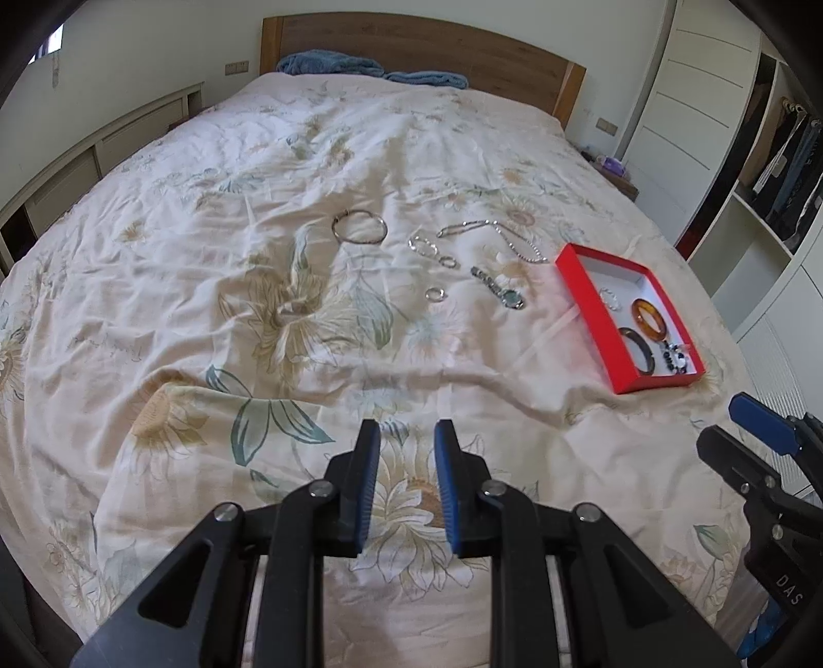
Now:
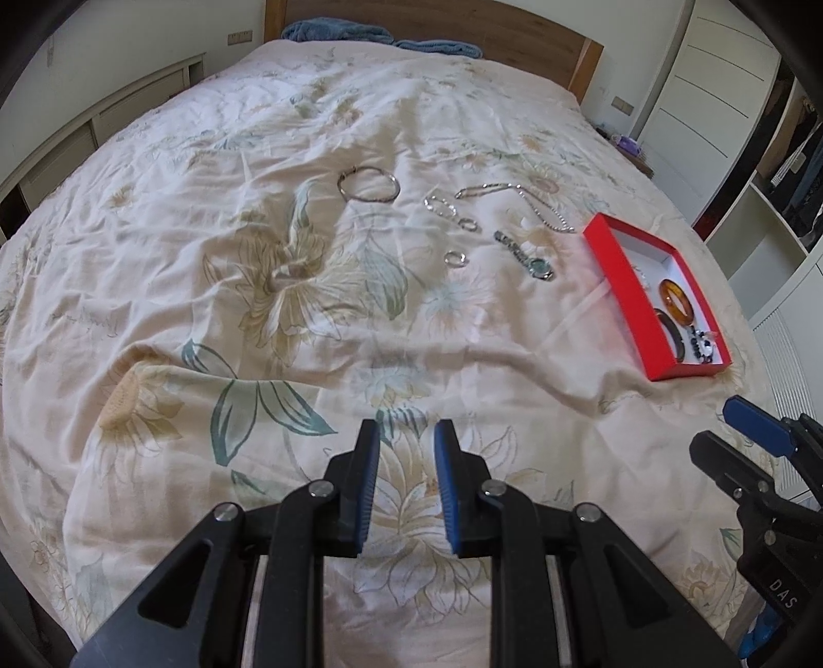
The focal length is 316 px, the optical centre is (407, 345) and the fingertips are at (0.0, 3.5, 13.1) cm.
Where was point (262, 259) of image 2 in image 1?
[268, 297]
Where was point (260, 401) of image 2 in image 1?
[271, 416]
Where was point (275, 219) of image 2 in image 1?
[278, 261]
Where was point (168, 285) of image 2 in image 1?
[187, 318]
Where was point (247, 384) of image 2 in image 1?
[261, 402]
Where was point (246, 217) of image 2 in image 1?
[253, 259]
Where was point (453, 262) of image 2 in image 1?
[433, 298]
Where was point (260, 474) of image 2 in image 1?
[272, 473]
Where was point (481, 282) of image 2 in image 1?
[457, 315]
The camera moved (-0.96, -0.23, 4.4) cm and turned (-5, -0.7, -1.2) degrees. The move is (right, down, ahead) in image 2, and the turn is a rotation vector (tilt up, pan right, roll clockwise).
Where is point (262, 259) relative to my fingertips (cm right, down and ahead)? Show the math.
Match in image 1: (268, 297)
Lens distortion: too large to triangulate
Depth ≈ 23.2 cm
Right of the camera ≈ -11.9 cm
Down from the camera ≈ -7.0 cm
Offset = (right, down, depth) - fingertips = (-11.9, -7.0, 23.2) - (0.0, 3.5, 13.1) = (-11.9, -10.5, 10.1) cm
Would closing now pinch that exact spot? no
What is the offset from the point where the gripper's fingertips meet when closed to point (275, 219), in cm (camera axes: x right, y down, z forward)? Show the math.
Match in image 1: (278, 261)
Lens distortion: too large to triangulate
Depth ≈ 25.4 cm
Right of the camera ≈ -12.0 cm
Down from the camera ≈ -11.5 cm
Offset = (right, down, depth) - fingertips = (-12.0, -11.5, 25.4) - (0.0, 3.5, 13.1) = (-12.0, -15.0, 12.3) cm
Would closing now pinch that exact spot? no
